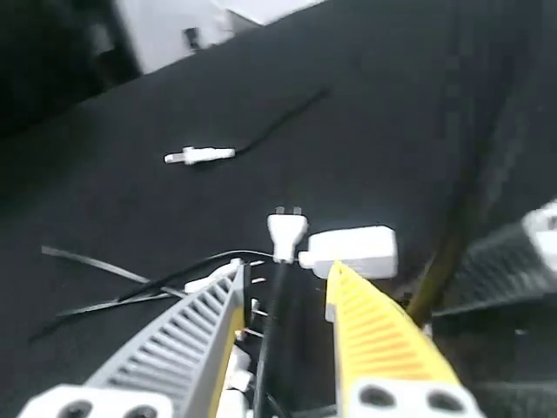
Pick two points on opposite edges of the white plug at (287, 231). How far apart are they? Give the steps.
Real size ≈ 3.5 cm
Opposite edges: (287, 214), (287, 263)
Size in pixels = 263 - 214 = 49 px
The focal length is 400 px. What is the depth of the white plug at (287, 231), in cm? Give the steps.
Depth = focal length × real size / size in pixels = 400 × 3.5 / 49 = 28.6 cm
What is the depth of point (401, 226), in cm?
27.8
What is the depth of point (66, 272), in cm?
28.8
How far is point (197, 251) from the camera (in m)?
0.285
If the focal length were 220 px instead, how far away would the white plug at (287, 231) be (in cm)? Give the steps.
Depth = focal length × real size / size in pixels = 220 × 3.5 / 49 = 15.7 cm
